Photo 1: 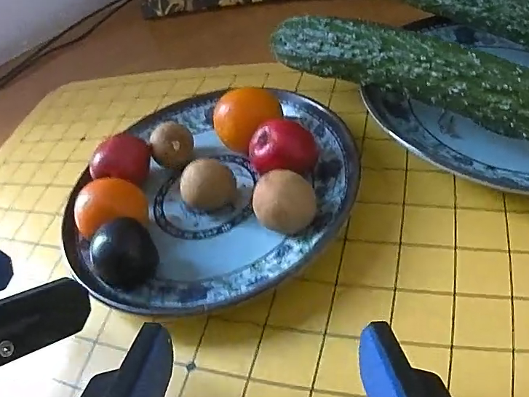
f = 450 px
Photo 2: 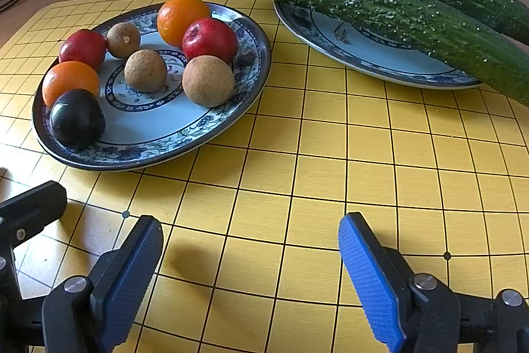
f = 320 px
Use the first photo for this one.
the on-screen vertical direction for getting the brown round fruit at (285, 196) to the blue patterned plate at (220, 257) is down
